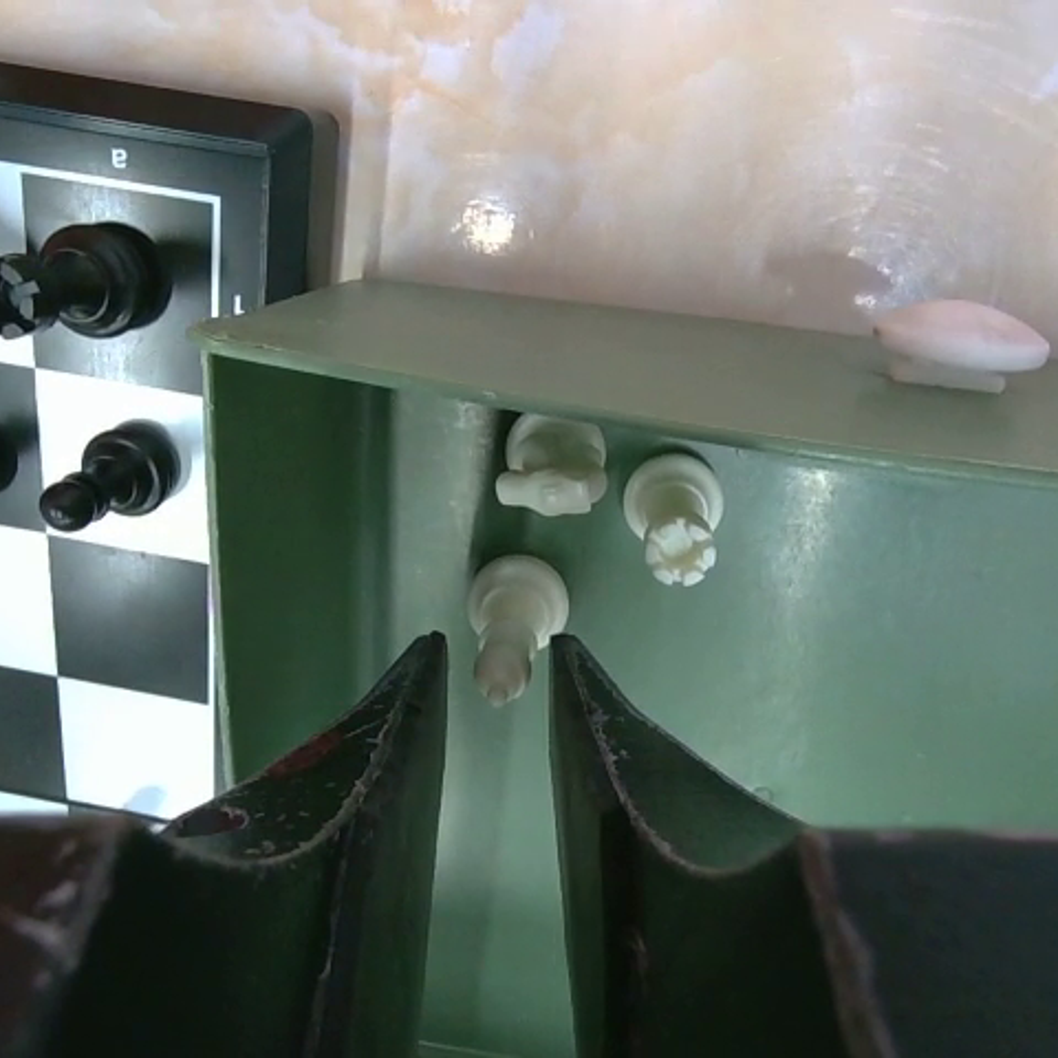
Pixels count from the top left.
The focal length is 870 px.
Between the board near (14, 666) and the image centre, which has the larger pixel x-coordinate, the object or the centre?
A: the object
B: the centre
B
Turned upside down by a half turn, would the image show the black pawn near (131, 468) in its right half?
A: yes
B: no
A
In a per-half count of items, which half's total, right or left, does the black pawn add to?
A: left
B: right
A
